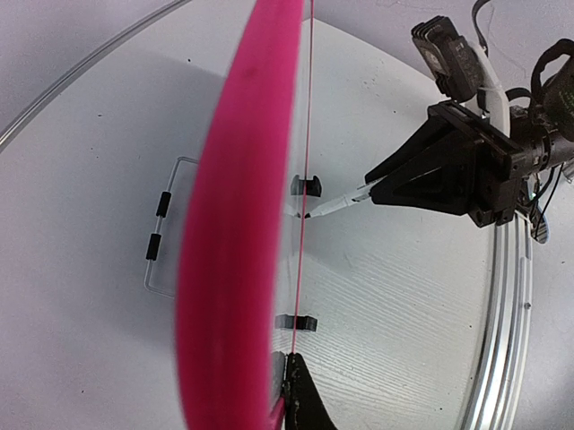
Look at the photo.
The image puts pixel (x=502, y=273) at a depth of 36.9 cm.
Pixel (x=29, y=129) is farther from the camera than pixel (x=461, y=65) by 17.4 cm.
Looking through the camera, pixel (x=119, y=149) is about 33.8 cm away.
